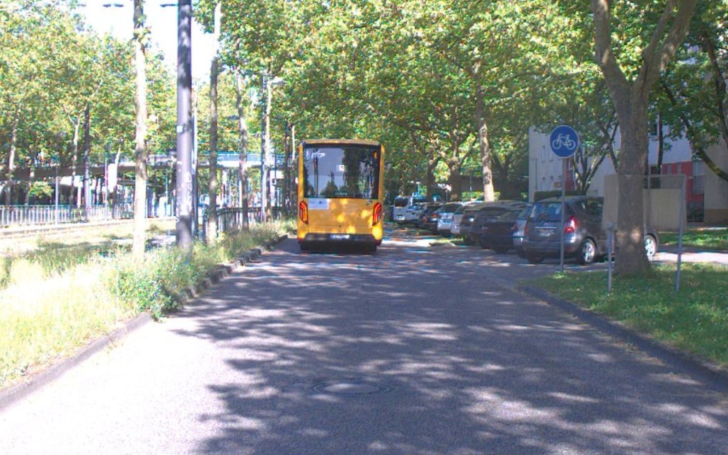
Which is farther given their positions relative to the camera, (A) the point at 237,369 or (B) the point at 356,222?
(B) the point at 356,222

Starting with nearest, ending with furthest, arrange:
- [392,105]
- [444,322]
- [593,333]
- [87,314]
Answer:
[87,314] < [593,333] < [444,322] < [392,105]

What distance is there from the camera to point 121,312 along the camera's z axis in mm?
12836

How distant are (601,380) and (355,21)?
32.2 metres

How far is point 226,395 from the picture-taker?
8.80m

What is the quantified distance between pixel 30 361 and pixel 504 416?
3862 millimetres

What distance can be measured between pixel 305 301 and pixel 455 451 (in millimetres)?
10059

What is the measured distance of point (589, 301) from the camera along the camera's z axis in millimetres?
15451

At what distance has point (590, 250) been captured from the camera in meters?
27.5

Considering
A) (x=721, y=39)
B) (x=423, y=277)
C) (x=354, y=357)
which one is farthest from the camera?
(x=721, y=39)

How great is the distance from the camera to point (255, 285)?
65.1ft

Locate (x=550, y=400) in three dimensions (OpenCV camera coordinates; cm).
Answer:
(142, 125, 873)

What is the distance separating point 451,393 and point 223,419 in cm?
201

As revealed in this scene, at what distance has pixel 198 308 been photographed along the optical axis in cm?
1559

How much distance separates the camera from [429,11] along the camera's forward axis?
4196cm

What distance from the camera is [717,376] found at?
384 inches

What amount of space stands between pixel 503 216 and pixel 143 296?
21.4 m

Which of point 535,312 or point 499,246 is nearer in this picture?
point 535,312

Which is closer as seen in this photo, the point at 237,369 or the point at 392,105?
the point at 237,369

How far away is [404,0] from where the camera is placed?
42475 mm

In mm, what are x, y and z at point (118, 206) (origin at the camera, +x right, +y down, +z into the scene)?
(-16271, -1285, 75840)

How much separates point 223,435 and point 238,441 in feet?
0.81

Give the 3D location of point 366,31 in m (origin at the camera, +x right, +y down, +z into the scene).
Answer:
(0.10, -7.37, 44.82)
